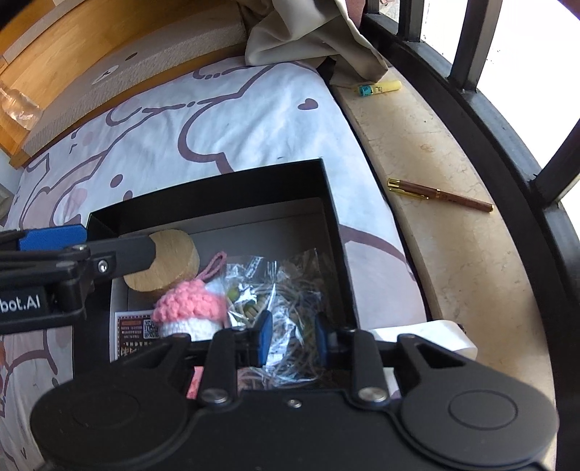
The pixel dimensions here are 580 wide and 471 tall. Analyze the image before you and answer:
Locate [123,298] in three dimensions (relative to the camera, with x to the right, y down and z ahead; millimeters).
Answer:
(-158, 43, 208)

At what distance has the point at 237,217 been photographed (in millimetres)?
221

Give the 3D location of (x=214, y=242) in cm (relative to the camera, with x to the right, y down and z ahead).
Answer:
(-7.1, -0.8, 22.6)

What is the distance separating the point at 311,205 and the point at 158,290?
136 mm

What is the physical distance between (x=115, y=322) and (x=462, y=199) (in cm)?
38.3

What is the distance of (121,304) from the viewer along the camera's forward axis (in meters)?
0.204

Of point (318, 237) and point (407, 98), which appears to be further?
point (407, 98)

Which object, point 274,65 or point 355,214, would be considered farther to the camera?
point 274,65

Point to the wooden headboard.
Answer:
(62, 47)

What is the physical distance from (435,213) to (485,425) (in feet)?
0.924

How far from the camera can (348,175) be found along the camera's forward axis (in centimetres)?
25.6

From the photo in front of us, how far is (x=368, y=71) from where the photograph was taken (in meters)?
0.344

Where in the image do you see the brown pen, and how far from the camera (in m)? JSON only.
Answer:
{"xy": [440, 195], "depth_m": 0.279}

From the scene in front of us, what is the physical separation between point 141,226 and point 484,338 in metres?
0.349

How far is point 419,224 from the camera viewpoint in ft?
0.909

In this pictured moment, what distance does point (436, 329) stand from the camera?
0.181 meters

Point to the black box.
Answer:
(328, 203)

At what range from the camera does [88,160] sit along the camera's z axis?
0.316 metres

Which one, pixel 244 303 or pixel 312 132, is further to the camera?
pixel 312 132

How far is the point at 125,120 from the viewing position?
0.340m
